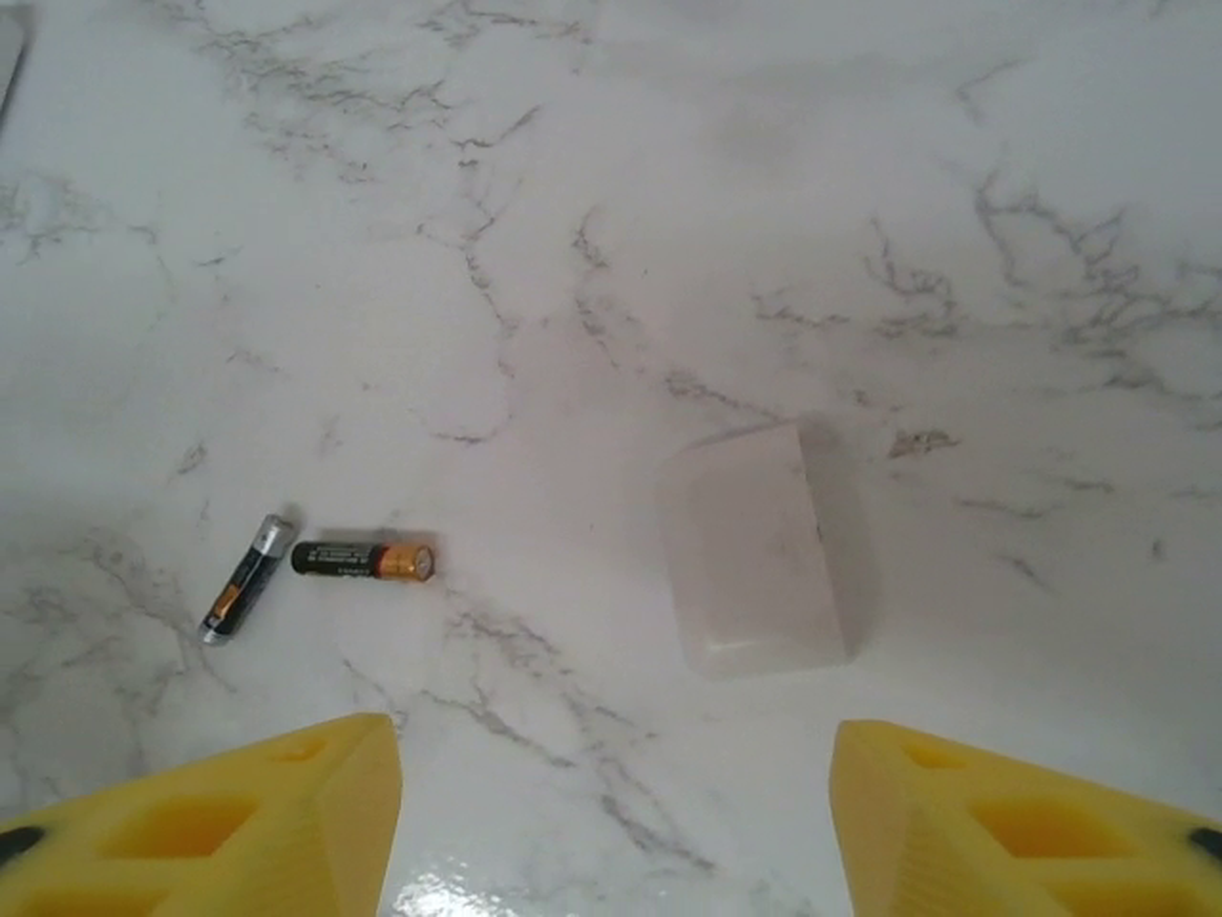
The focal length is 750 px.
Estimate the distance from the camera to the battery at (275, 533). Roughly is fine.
222mm.
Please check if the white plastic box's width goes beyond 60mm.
Nope.
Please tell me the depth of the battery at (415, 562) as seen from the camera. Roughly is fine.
200mm.
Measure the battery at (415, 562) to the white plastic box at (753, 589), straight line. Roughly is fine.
89mm.
